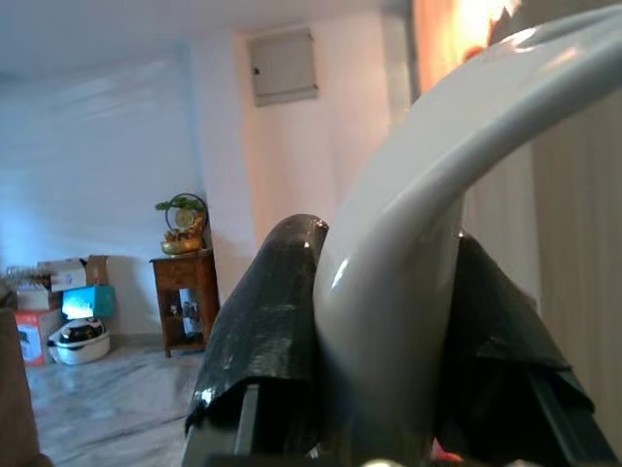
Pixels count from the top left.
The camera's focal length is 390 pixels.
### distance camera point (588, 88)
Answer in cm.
about 5.7 cm

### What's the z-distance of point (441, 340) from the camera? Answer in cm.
about 6.2 cm

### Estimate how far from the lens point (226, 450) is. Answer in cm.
about 6.5 cm

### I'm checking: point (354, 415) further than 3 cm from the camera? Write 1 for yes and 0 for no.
1

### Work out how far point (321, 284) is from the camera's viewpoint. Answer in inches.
about 2.4 in

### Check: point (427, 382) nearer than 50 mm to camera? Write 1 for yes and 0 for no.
0

